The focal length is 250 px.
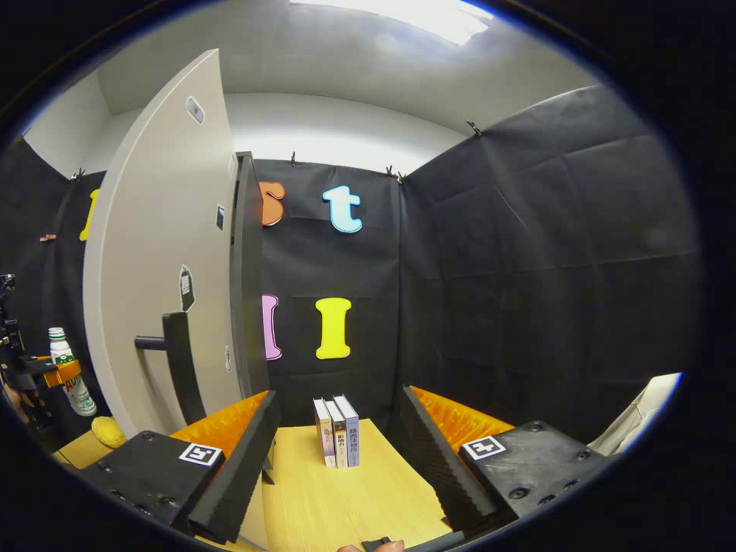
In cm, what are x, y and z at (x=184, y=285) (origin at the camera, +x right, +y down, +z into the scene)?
(-16.6, 0.9, 18.0)

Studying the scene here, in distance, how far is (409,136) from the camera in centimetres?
144.7

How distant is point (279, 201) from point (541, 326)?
3.515 ft

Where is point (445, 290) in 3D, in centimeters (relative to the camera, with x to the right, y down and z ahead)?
(29.2, 5.8, 88.9)

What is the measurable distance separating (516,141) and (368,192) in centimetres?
74.3

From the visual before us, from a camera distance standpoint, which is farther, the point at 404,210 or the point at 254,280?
the point at 404,210

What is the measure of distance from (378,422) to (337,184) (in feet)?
4.361

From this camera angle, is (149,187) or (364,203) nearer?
(149,187)

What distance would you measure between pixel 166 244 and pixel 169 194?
48mm

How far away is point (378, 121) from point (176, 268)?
1728 millimetres

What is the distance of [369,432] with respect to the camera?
711 mm

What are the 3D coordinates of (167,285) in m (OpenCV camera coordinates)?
(-0.154, 0.008, 0.145)

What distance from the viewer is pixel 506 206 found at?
0.657 m

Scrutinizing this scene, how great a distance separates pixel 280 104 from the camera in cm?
113.7

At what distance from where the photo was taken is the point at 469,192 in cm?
79.2

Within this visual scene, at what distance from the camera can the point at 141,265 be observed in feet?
0.347

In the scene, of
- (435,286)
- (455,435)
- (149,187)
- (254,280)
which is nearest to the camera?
(455,435)

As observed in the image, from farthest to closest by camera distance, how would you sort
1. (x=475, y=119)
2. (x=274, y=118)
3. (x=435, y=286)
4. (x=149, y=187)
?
1. (x=475, y=119)
2. (x=274, y=118)
3. (x=435, y=286)
4. (x=149, y=187)

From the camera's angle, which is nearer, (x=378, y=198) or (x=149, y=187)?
(x=149, y=187)

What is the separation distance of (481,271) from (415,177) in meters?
0.630

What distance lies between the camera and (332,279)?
1017 mm

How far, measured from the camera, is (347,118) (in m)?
1.294

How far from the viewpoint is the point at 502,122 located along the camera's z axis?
608 mm
